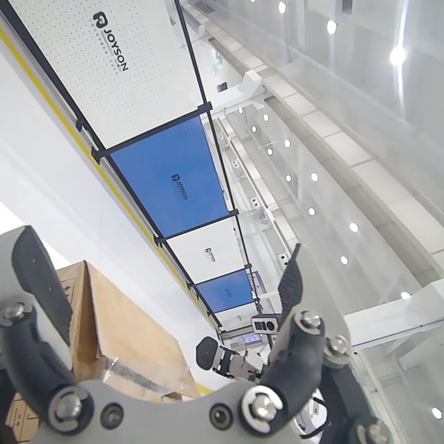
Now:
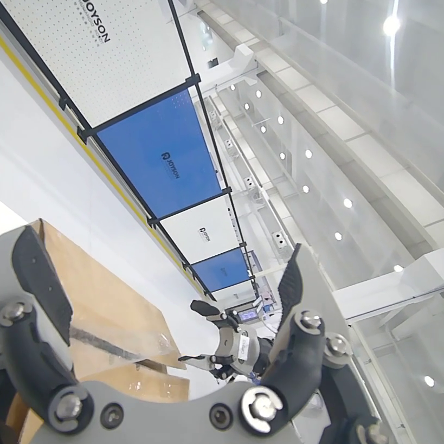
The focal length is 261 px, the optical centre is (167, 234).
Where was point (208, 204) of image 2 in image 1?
[215, 225]
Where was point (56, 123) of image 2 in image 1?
[72, 143]
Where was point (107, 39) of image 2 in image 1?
[125, 68]
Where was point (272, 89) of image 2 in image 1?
[279, 114]
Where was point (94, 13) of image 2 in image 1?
[114, 44]
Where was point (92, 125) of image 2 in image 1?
[107, 146]
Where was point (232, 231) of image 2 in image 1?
[237, 251]
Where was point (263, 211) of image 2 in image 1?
[268, 232]
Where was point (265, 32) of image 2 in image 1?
[273, 59]
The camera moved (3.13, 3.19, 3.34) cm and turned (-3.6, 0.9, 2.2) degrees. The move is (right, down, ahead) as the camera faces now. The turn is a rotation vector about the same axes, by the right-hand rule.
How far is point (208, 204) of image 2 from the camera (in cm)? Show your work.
Match in image 1: (215, 225)
Lens distortion: small
Corrected for the turn = (215, 225) rotated by (3.6, -0.9, -2.2) degrees = (210, 207)
Shift in y = 207 − 204 = 3 px, too small to triangulate
Depth by eye ≈ 354.6 cm
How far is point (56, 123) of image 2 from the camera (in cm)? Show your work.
Match in image 1: (72, 143)
Lens distortion: small
Corrected for the turn = (72, 143) rotated by (3.6, -0.9, -2.2) degrees = (61, 128)
Shift in x = 61 − 56 = 5 px, too small to triangulate
Depth by eye ≈ 209.1 cm
